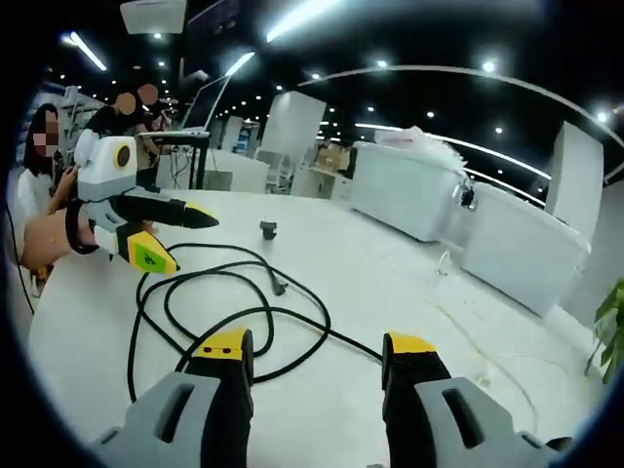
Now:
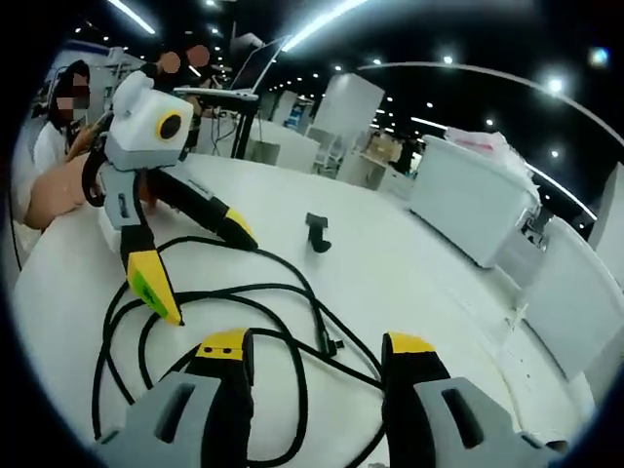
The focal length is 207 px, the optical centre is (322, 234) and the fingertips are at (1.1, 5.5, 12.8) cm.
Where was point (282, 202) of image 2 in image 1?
[240, 217]
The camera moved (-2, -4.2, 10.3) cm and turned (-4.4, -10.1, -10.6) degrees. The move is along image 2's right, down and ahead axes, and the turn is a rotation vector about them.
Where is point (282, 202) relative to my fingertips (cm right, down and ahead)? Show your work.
In image 1: (240, 217)
Lens distortion: too large to triangulate
Depth ≈ 34.8 cm
Right of the camera ≈ -7.0 cm
Down from the camera ≈ -5.5 cm
Offset = (right, down, depth) − fingertips = (-7.0, -5.5, 34.8) − (1.1, 5.5, 12.8) = (-8.1, -11.0, 22.0) cm
If I closed now, would that point be between the fingertips? no
